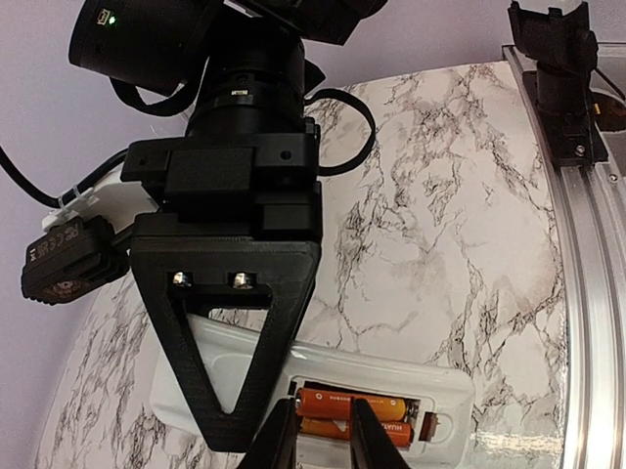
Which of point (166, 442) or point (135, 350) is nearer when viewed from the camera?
point (166, 442)

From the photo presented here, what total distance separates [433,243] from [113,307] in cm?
50.5

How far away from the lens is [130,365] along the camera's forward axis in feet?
1.252

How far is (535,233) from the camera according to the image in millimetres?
257

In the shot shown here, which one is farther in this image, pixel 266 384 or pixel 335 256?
pixel 335 256

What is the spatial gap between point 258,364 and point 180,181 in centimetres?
6.3

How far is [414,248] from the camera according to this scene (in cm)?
30.7

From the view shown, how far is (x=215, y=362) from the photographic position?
0.369ft

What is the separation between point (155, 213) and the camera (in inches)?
4.14

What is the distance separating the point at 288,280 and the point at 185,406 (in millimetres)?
65

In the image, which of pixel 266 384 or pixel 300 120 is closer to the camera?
pixel 266 384

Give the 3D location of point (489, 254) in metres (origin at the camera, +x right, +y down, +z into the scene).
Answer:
(0.152, 0.012, 0.268)

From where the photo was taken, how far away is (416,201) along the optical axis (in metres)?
0.339

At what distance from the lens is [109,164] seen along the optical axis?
4.58 inches

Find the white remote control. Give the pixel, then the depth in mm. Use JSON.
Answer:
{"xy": [392, 376], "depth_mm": 114}

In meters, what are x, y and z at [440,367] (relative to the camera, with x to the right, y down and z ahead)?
(0.048, 0.050, 0.118)

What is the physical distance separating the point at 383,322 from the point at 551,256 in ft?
0.529

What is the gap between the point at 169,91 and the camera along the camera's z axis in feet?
0.446
